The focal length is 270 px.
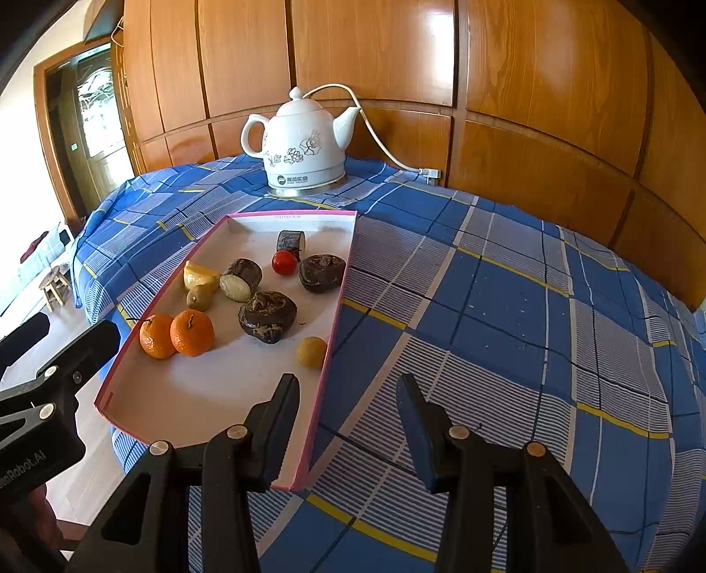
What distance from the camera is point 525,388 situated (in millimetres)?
186

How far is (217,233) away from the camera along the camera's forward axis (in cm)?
32.4

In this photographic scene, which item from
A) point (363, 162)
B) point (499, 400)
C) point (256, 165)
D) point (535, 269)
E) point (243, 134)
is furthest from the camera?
point (256, 165)

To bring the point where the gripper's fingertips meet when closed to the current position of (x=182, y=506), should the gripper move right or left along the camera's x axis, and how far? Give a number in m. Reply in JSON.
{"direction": "left", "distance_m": 0.048}

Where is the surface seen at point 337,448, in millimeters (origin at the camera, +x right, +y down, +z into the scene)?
(-6, 92, 162)

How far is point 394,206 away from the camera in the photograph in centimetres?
39.1

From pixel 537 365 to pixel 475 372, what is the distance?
0.069 meters

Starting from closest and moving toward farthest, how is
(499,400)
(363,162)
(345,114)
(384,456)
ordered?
(384,456) → (499,400) → (345,114) → (363,162)

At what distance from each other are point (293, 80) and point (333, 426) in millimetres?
710

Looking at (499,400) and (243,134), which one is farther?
(243,134)

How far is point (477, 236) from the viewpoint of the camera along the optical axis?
34.3 centimetres

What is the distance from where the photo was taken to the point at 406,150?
1.599 feet

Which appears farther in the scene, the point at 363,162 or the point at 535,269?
the point at 363,162

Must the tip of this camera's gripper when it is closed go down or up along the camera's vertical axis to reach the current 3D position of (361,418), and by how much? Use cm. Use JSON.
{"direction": "down", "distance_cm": 3.9}

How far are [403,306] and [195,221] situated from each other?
0.360m

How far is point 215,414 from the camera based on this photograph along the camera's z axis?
174mm

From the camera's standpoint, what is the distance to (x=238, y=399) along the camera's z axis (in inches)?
7.22

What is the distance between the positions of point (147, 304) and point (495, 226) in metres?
0.499

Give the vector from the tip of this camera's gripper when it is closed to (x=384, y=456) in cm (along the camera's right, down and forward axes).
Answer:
(2.2, 6.0, 2.7)

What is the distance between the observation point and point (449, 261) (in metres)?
0.303

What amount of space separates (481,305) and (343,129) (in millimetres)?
360

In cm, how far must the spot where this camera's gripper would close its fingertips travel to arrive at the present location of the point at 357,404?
6.3

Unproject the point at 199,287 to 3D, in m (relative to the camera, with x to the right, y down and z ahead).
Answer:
(-0.145, -0.020, 0.238)

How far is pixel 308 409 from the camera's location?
0.586ft

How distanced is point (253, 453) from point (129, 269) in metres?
0.373

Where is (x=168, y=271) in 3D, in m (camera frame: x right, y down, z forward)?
(-0.244, -0.050, 0.310)

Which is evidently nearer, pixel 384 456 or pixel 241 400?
pixel 384 456
